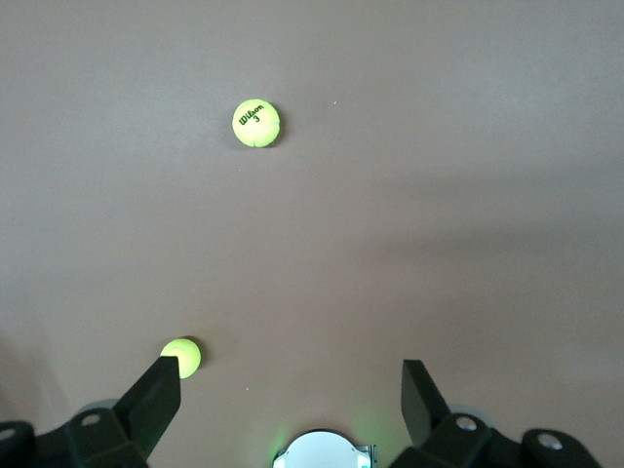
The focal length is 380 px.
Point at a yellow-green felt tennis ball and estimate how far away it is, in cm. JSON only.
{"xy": [182, 348], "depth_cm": 64.2}
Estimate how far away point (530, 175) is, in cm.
60.3
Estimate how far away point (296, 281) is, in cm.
65.1
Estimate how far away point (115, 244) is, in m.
0.642
